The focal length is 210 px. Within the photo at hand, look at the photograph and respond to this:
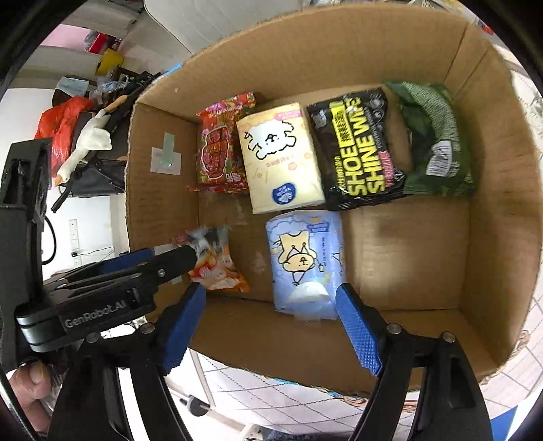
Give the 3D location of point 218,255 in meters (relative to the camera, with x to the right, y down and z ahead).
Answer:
(-0.053, 0.025, 0.207)

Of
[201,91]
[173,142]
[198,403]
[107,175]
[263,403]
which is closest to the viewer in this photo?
[201,91]

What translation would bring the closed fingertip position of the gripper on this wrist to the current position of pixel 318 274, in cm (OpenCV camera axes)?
(4.1, 0.1, 4.4)

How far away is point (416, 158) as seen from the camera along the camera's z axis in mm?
134

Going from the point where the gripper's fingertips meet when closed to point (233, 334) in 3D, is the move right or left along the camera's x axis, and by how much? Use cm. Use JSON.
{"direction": "left", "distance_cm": 3.3}

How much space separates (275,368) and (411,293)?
142mm

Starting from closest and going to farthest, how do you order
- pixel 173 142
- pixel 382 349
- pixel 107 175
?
pixel 382 349 → pixel 173 142 → pixel 107 175

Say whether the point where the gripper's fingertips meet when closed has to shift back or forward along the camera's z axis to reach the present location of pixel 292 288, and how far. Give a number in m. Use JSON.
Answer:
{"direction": "forward", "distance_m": 0.057}

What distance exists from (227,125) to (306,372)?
0.729 feet

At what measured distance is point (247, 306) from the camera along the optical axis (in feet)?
0.73

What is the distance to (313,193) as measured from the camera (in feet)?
0.52

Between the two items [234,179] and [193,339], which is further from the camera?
[234,179]

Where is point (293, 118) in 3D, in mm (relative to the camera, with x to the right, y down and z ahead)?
(19, -92, 155)

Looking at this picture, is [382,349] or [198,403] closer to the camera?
[382,349]

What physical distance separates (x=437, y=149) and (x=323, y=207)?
0.11 meters

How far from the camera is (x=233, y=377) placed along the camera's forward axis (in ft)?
0.95

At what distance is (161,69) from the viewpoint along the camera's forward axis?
1254 mm

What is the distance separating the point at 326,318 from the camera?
172 mm

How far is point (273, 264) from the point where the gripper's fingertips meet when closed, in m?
0.06

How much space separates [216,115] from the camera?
19.9cm

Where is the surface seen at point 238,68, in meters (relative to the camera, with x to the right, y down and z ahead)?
(-0.028, -0.143, 0.142)

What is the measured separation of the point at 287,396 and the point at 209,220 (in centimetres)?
28.8

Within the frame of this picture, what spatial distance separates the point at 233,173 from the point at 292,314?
147 mm

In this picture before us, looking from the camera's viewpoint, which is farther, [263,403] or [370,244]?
[263,403]

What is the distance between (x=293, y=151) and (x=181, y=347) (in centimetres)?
15.2

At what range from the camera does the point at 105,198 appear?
5.232ft

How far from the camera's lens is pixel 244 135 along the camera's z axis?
0.17 m
